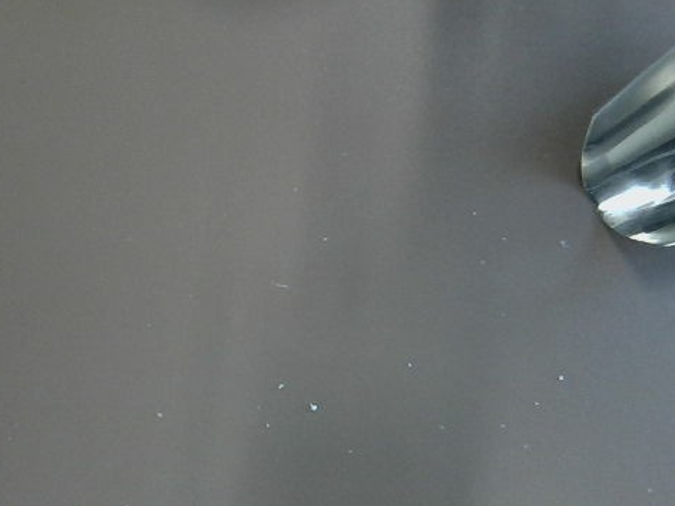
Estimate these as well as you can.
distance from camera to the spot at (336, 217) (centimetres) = 34.1
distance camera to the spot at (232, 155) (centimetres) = 35.4
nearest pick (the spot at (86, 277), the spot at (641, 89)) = spot at (641, 89)
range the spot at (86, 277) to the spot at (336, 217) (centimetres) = 14.0
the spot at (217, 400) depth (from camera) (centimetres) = 34.1
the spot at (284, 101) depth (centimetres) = 35.2
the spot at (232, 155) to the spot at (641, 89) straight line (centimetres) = 20.3
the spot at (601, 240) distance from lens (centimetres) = 31.7
